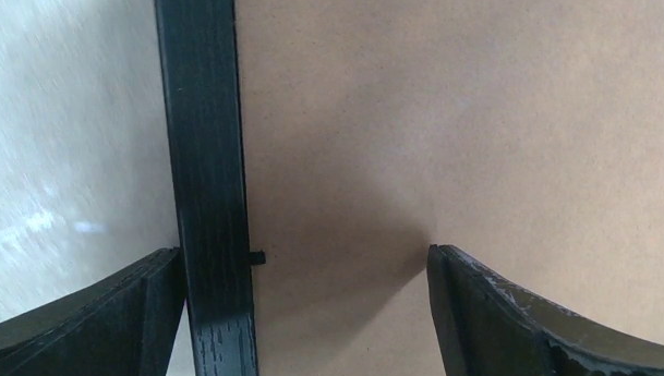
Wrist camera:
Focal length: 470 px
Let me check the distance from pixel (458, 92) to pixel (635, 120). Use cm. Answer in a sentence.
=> As the crow flies, pixel (458, 92) to pixel (635, 120) is 7.4 centimeters.
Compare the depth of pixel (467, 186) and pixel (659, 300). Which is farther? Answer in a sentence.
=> Between pixel (467, 186) and pixel (659, 300), the object deeper in the scene is pixel (659, 300).
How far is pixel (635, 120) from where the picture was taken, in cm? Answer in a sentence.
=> Along the camera's viewing axis, pixel (635, 120) is 16.6 centimeters out.
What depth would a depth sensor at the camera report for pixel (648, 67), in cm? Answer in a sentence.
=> The distance from the camera to pixel (648, 67) is 16.1 centimeters.
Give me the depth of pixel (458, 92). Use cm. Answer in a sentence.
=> The picture puts pixel (458, 92) at a depth of 14.3 centimeters.
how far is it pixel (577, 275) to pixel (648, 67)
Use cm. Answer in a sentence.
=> The estimated distance from pixel (648, 67) to pixel (577, 275) is 7.9 centimeters.
